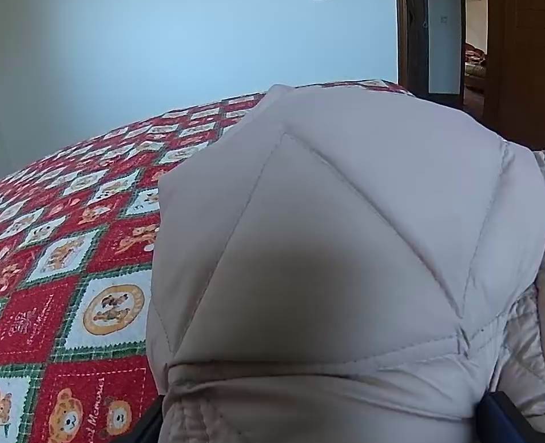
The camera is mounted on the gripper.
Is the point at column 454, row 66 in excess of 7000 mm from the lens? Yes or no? No
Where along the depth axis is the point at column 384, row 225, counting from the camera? Approximately 95 mm
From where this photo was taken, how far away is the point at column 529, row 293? Approximately 101 mm
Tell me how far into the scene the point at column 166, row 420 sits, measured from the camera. Approximately 84 mm
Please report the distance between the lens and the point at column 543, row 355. Approximately 88 mm
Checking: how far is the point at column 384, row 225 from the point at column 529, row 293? Approximately 66 mm
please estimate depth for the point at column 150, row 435 Approximately 79 mm
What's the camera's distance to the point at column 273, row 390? Approximately 81 mm
